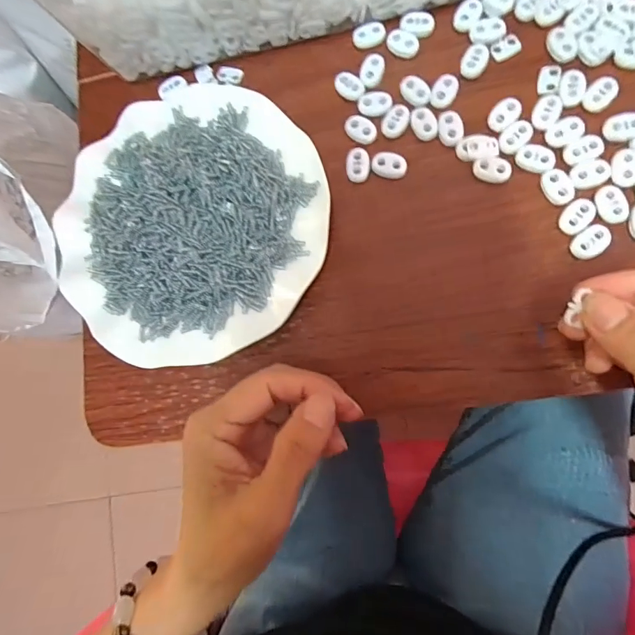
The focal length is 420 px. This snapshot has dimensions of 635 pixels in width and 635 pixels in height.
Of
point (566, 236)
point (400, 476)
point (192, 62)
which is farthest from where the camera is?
point (400, 476)

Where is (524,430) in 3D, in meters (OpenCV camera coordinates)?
(0.172, 0.094, 0.349)

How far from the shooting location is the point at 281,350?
0.903ft

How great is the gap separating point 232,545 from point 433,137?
264 millimetres

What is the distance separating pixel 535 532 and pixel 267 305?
277 millimetres

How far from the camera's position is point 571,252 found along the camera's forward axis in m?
0.250

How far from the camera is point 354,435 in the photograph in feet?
1.274

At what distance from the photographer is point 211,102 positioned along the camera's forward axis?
293 mm

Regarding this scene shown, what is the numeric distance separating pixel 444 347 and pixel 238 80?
0.798ft

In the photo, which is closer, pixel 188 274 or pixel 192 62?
pixel 188 274

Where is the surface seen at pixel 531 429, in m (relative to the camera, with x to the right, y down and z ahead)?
(0.176, 0.092, 0.346)

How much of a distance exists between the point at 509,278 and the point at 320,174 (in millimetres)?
134

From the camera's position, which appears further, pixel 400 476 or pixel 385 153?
pixel 400 476

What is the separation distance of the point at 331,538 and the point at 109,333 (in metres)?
0.245

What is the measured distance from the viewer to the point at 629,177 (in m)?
0.248

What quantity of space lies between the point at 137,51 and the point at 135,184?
3.87 inches

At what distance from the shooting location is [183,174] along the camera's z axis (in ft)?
0.932

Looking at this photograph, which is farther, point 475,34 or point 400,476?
point 400,476

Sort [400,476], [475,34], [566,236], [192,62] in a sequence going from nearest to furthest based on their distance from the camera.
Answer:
[566,236] < [475,34] < [192,62] < [400,476]

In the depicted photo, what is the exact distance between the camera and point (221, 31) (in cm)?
29.5

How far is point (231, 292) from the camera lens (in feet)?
0.894

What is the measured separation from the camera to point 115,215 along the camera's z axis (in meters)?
0.287

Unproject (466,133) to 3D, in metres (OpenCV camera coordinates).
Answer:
(0.097, -0.119, 0.273)
